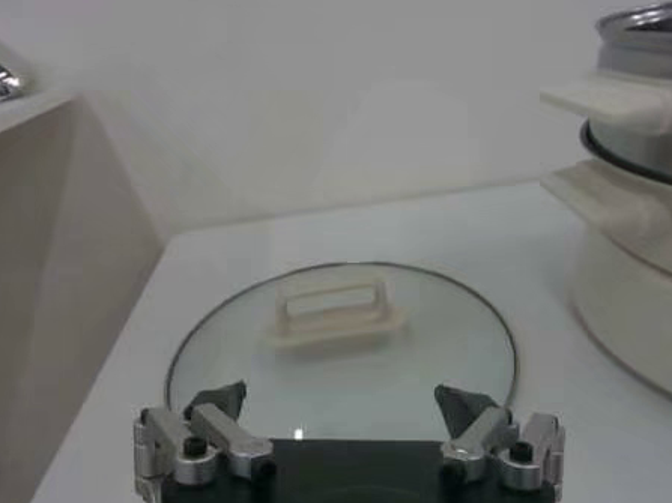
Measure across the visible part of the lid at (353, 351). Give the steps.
Physical span ≈ 28.0 cm
Edges: (178, 351), (514, 351)
Span in pixels = 514 - 178 = 336 px
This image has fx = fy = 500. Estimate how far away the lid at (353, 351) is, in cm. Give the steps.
Distance = focal length * physical span / span in pixels = 500 * 28.0 / 336 = 41.7 cm
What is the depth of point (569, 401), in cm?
33.6
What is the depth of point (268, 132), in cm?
62.0
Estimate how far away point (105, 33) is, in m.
0.556
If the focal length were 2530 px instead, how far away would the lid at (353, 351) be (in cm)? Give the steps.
Distance = focal length * physical span / span in pixels = 2530 * 28.0 / 336 = 210.8 cm
